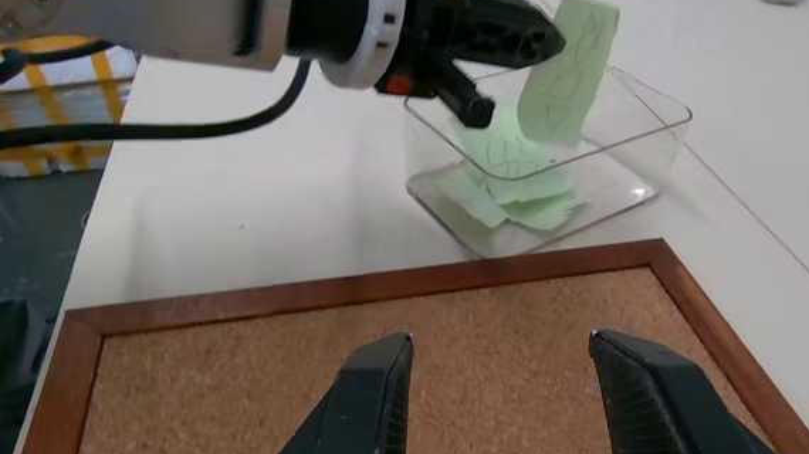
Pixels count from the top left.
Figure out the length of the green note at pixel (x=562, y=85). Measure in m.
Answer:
about 0.077 meters
